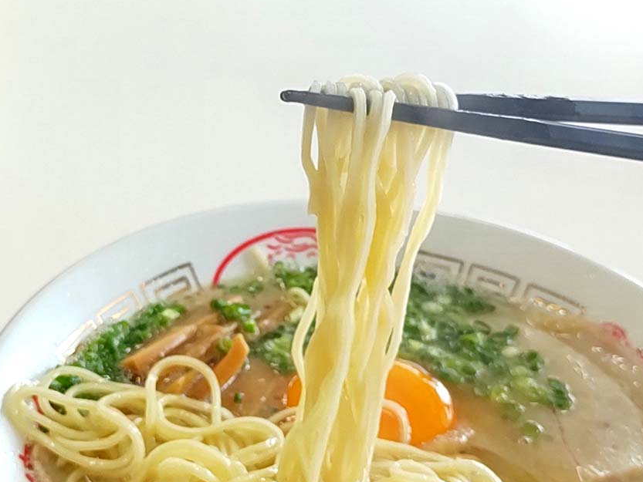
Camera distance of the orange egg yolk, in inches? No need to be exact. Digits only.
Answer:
11
